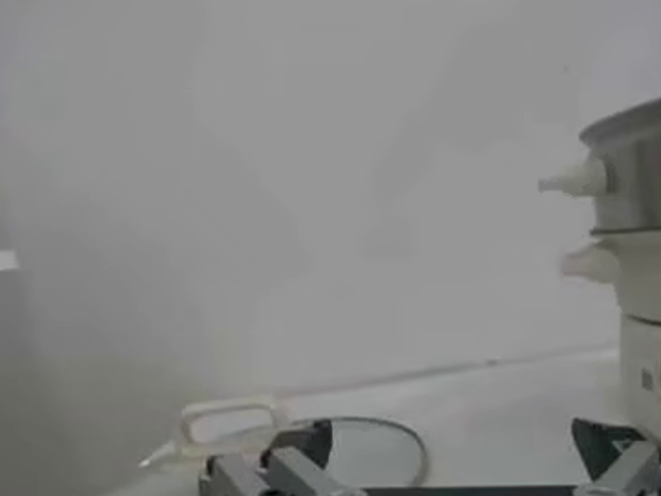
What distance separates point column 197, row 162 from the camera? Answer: Maybe 75.3 centimetres.
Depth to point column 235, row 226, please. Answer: It's about 75.0 centimetres away.
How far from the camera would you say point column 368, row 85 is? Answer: I'd say 71.1 centimetres.
